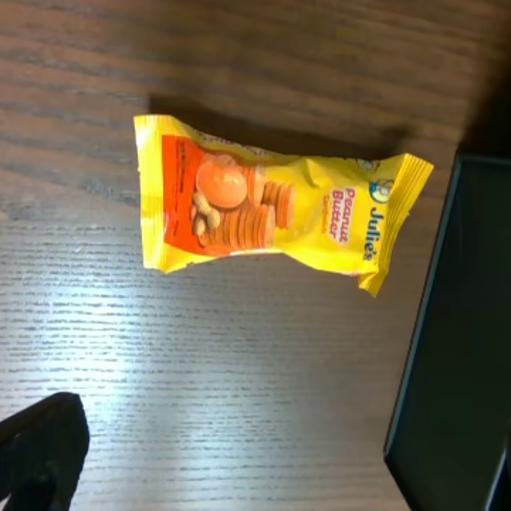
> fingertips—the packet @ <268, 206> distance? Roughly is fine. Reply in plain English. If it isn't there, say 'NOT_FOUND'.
Distance from the claw tips to the packet @ <268, 206> is estimated at 0.11 meters.
